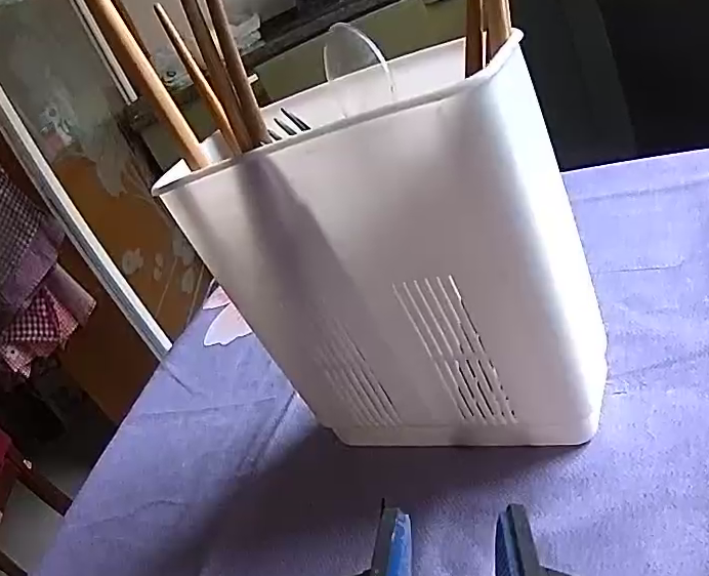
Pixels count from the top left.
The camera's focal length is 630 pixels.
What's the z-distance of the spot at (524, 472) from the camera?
Depth: 24.7 centimeters.
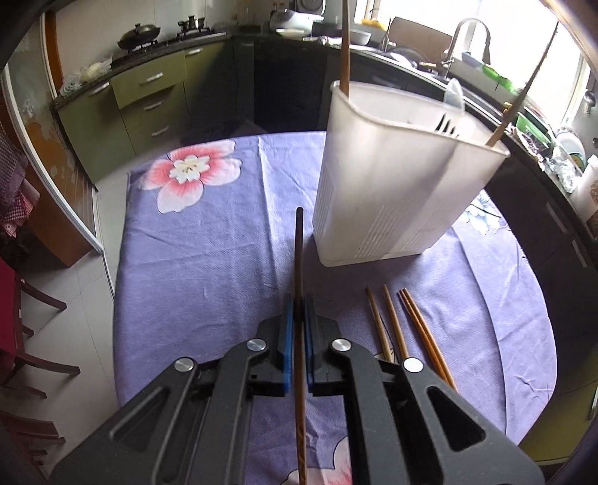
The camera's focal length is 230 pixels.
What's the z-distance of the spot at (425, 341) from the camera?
Depth: 18.7 centimeters.
